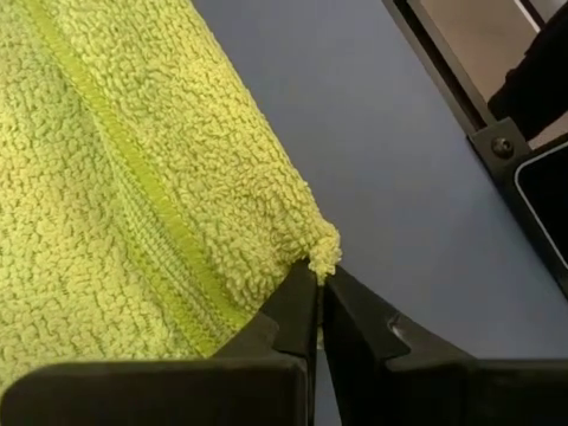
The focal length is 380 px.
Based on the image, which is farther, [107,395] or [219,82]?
[219,82]

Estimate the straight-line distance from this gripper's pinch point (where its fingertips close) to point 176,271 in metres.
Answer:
0.042

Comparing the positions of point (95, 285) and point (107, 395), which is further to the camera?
point (95, 285)

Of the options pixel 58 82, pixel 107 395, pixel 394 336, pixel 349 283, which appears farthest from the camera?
pixel 58 82

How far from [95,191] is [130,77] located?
0.037 meters

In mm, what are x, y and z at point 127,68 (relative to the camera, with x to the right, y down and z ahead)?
(-49, -45, 119)

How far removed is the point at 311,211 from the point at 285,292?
35 mm

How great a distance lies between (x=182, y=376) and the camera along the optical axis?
35 mm

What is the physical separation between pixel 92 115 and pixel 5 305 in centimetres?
6.2

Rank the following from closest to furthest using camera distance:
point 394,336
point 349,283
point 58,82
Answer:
point 394,336 < point 349,283 < point 58,82

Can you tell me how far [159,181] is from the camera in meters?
0.115

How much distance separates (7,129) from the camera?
0.121 meters

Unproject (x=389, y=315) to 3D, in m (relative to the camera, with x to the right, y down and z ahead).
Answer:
(0.020, 0.019, 0.073)

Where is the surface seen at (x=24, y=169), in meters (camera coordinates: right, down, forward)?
(-0.082, -0.014, 0.119)

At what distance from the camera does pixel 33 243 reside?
0.375 ft

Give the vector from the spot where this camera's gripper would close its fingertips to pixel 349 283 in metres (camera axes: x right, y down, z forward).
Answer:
(0.006, -0.003, -0.019)

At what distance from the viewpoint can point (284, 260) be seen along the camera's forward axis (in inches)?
4.43

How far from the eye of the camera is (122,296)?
11.3 centimetres

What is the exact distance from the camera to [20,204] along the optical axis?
0.116m

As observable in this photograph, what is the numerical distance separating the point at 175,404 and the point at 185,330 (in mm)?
81

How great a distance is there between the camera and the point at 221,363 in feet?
0.117

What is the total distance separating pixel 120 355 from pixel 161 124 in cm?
6.9

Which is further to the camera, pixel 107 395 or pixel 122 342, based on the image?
pixel 122 342

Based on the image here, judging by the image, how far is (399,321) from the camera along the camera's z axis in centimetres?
7.0
